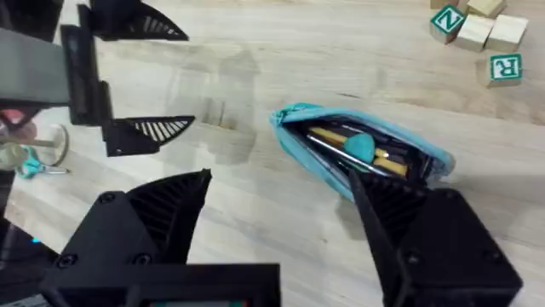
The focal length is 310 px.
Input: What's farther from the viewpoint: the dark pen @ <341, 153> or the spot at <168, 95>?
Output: The spot at <168, 95>.
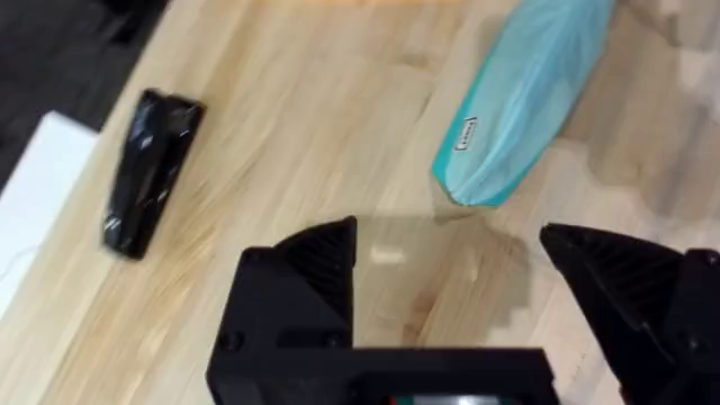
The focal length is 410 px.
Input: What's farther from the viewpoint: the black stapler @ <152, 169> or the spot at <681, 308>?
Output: The black stapler @ <152, 169>.
